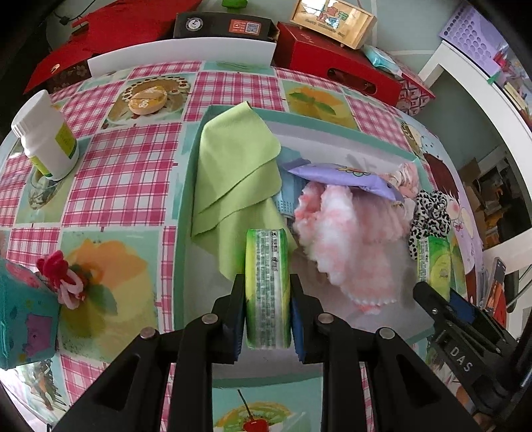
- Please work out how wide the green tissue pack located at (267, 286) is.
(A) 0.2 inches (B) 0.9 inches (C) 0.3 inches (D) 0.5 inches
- B
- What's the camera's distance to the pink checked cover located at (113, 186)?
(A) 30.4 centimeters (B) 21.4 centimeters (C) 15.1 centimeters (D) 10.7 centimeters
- C
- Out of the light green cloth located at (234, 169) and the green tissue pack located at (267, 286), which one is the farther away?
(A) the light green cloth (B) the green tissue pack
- A
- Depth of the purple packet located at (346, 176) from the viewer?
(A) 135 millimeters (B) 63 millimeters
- A
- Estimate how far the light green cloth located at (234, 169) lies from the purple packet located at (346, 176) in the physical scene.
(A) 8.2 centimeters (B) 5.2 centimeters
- A
